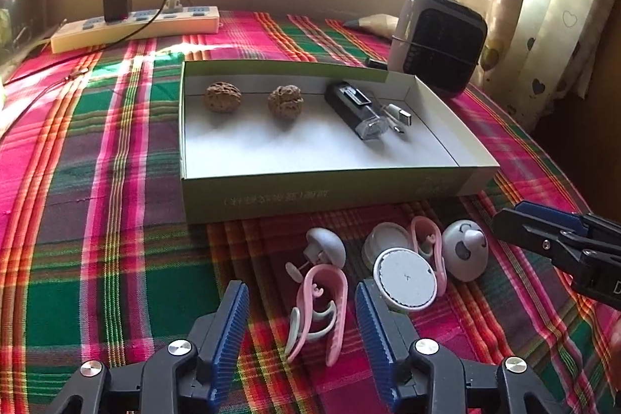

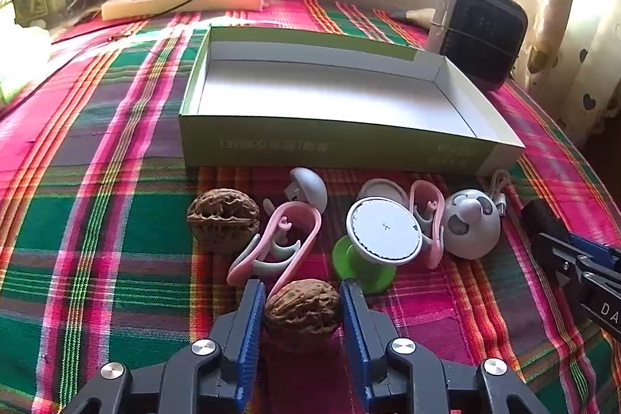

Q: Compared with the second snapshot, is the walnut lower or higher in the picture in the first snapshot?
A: Higher.
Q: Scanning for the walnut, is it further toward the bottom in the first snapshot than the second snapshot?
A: No.
